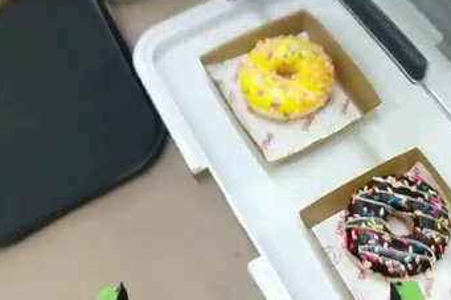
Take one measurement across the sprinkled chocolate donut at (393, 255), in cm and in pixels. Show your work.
Physical size ≈ 8.3 cm
Edges: (345, 227), (450, 227)
Size in pixels = 450 − 345 = 105 px
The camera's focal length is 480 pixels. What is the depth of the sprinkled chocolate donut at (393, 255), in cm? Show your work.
Depth = focal length × physical size ÷ size in pixels = 480 × 8.3 ÷ 105 = 37.9 cm
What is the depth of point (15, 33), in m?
0.525
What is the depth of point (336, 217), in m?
0.400
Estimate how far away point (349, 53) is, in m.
0.459
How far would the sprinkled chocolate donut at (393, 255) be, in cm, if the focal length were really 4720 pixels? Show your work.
Depth = focal length × physical size ÷ size in pixels = 4720 × 8.3 ÷ 105 = 373.1 cm
